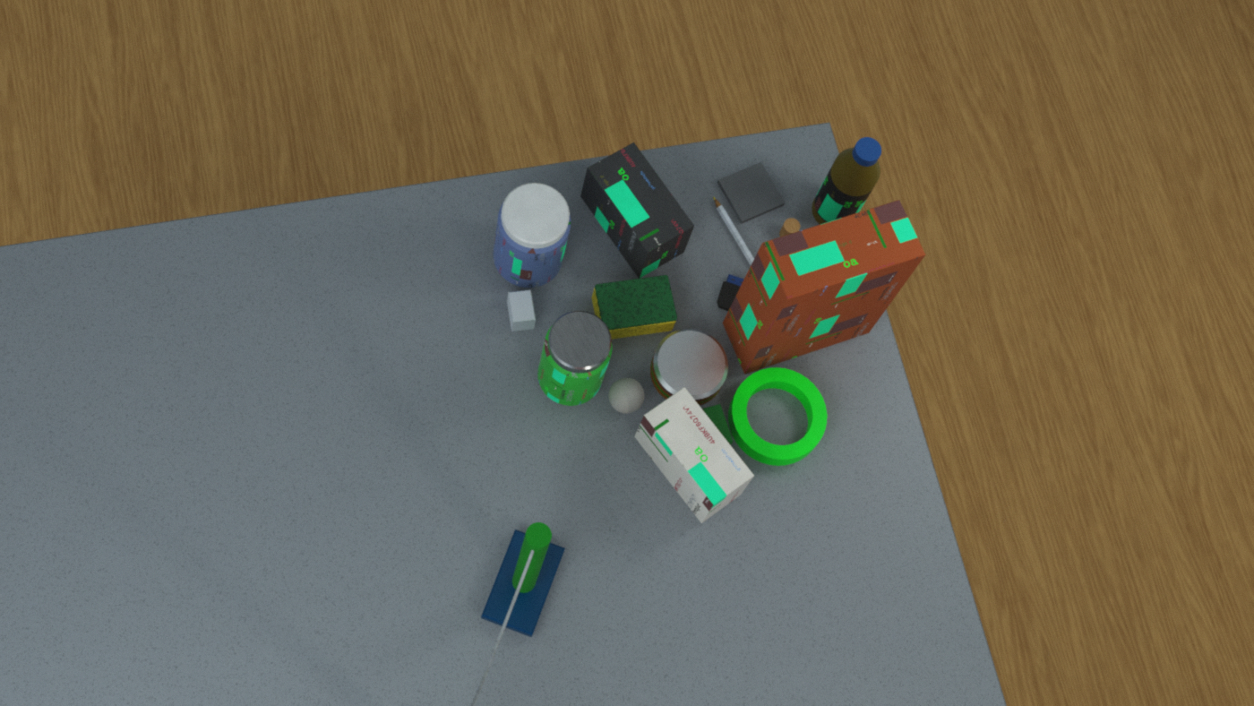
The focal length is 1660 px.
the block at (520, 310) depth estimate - 1.86 m
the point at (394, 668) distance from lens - 1.73 m
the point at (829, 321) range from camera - 1.82 m
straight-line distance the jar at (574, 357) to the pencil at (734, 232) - 0.31 m
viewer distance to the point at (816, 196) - 1.96 m
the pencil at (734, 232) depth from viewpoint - 1.95 m
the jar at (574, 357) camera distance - 1.75 m
